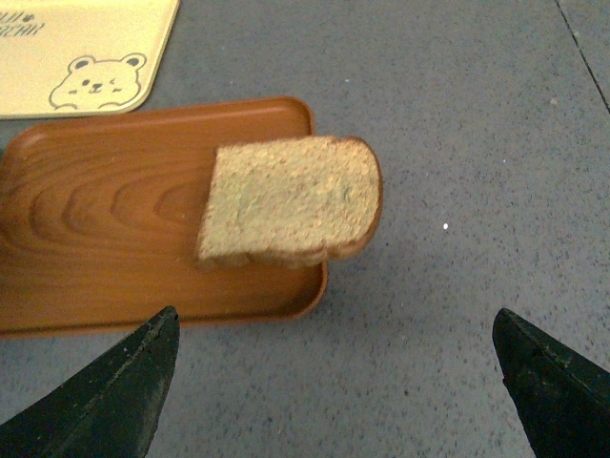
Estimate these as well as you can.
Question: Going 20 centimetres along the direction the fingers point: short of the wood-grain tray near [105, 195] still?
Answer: Yes.

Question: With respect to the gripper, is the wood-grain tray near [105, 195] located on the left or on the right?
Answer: left

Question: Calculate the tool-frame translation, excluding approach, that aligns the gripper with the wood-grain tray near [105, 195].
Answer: 19.5 centimetres left, 7.5 centimetres down.

